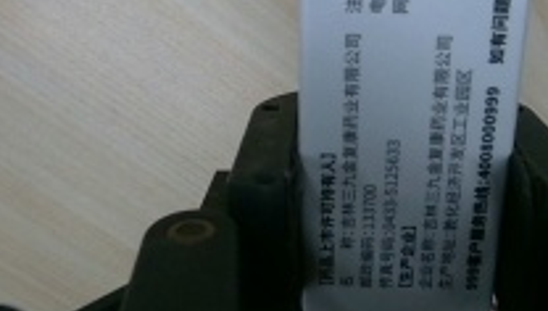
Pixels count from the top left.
point <72, 1> to the small carton at <412, 51> dist ... 13.4 centimetres
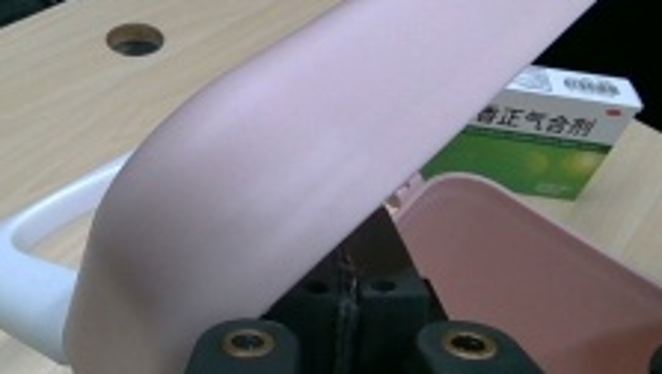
point <262, 1> to point <657, 325> dist ... 45.8 centimetres
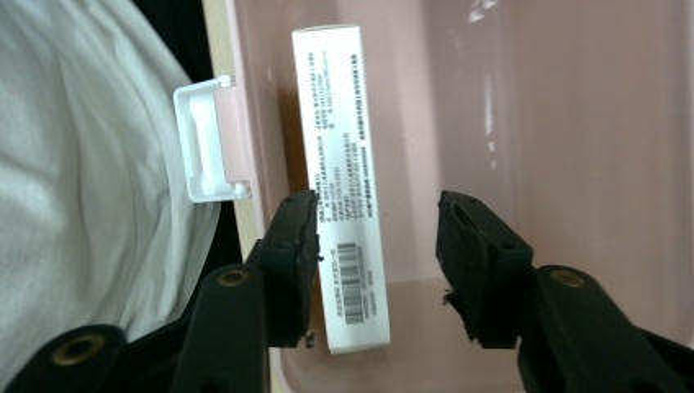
the white carton at <341, 164> to the pink box at <531, 123> dist ... 15.5 centimetres
